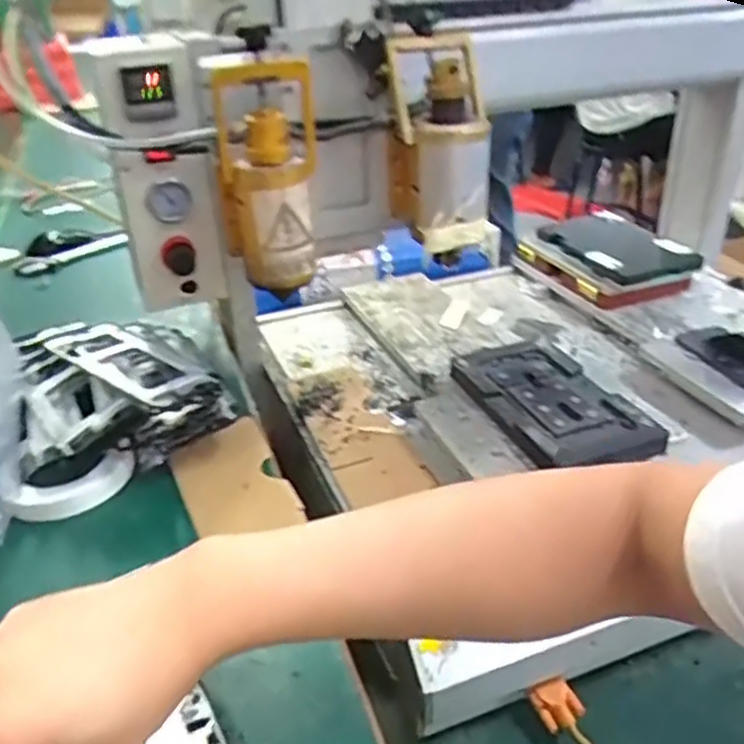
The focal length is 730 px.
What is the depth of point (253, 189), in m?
0.58
